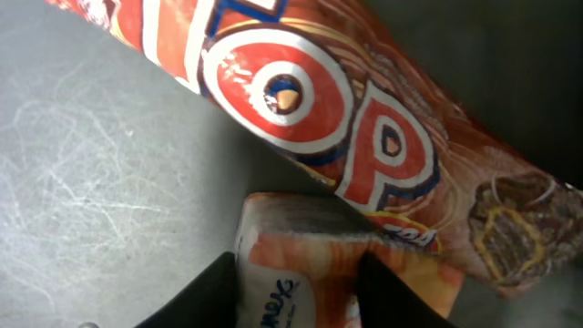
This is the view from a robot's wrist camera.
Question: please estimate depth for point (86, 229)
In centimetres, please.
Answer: About 8.9 centimetres.

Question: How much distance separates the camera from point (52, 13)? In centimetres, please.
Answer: About 6.9 centimetres.

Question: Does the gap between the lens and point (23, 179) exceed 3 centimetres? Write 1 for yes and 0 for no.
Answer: 1

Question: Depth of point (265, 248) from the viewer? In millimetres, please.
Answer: About 73 millimetres.

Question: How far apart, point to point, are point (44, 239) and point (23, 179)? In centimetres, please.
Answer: About 2.0 centimetres.

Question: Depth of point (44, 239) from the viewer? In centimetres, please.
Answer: About 8.8 centimetres.

